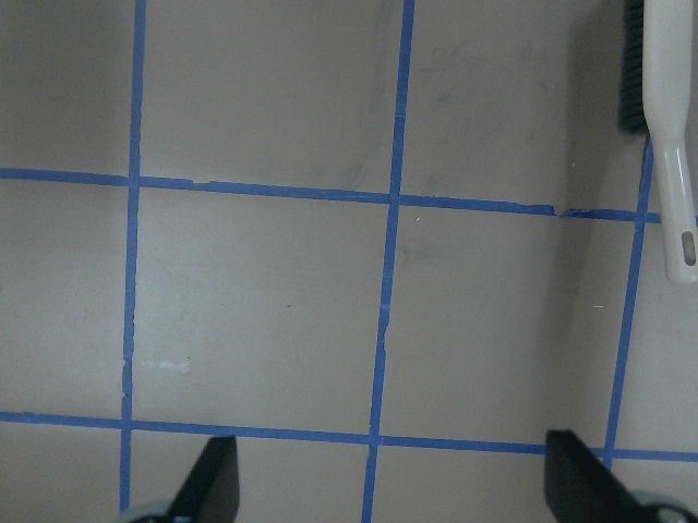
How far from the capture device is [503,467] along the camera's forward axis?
1.678 ft

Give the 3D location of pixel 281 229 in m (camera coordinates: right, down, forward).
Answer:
(-0.070, -0.027, 0.480)

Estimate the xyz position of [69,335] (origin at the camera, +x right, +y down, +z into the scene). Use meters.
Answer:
(-0.278, 0.075, 0.488)

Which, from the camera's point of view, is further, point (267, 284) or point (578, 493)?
point (267, 284)

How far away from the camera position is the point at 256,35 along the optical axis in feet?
1.510

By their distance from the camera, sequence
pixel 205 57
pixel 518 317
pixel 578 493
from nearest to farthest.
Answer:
pixel 578 493
pixel 205 57
pixel 518 317

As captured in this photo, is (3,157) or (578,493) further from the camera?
(3,157)

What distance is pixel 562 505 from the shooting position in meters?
0.134

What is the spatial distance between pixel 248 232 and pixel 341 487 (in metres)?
0.274

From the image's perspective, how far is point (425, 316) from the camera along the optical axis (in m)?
0.492

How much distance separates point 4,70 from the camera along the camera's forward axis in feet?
1.502

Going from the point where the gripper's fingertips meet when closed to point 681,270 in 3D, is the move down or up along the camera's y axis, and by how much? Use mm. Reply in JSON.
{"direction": "up", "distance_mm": 50}

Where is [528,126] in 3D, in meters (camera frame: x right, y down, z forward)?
(0.162, -0.124, 0.474)

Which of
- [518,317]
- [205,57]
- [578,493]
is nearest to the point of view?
[578,493]

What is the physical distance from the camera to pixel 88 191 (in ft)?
1.549

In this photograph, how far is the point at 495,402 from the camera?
0.504 metres

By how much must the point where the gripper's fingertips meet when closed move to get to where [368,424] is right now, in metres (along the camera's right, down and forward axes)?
(0.002, 0.106, 0.344)

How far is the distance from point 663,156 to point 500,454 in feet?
1.045

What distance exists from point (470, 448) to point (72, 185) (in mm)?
463

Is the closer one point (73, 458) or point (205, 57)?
point (205, 57)

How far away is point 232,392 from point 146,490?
13.7cm

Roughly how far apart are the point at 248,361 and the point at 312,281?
0.101 meters

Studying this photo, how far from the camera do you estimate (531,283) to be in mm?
491

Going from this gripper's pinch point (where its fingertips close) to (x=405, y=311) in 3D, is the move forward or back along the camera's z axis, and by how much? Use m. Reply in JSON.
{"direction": "forward", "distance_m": 0.332}

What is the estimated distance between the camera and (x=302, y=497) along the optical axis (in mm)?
511

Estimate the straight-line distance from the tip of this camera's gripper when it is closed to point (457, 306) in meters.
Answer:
0.344

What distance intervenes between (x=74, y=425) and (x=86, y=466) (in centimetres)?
4.5
